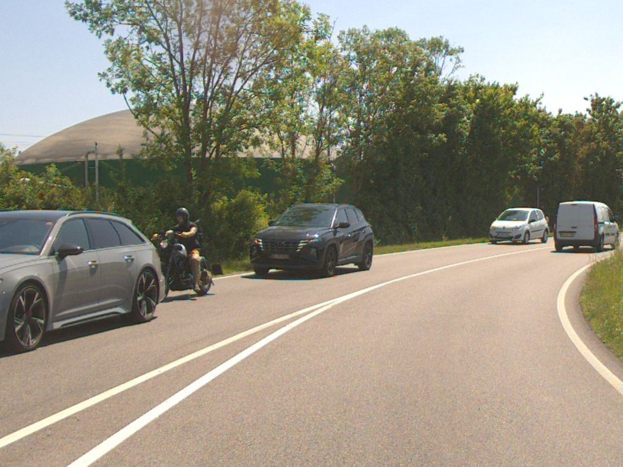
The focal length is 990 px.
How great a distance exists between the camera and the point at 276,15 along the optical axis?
1085 inches

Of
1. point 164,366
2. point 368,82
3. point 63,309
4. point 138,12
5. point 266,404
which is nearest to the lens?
point 266,404

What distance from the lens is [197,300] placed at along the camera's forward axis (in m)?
16.8

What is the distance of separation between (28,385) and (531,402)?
436 cm

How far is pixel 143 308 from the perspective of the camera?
13.9 m

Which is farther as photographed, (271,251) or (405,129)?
(405,129)

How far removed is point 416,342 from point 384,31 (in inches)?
1336

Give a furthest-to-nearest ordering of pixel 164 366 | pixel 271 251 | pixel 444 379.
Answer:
pixel 271 251 > pixel 164 366 > pixel 444 379

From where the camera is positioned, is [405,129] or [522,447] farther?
[405,129]

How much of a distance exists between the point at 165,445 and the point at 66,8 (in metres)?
21.6

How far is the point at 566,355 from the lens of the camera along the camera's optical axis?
1056cm

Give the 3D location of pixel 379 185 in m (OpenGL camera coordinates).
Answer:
(2.89, 1.95, -41.99)

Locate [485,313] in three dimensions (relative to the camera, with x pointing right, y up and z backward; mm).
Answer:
(2610, -1149, -14738)

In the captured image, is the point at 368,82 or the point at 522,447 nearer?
the point at 522,447

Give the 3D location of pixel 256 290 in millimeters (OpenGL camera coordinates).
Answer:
(-1012, -1006, -18660)

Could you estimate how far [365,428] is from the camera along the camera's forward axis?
23.8 feet

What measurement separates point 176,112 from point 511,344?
19.3 metres

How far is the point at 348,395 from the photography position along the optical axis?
8.33 meters

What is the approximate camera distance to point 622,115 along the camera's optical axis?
2564 inches

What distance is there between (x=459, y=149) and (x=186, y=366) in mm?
36485

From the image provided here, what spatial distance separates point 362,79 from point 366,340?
30.6 m

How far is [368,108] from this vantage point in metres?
40.4

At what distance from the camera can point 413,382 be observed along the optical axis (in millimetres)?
8873
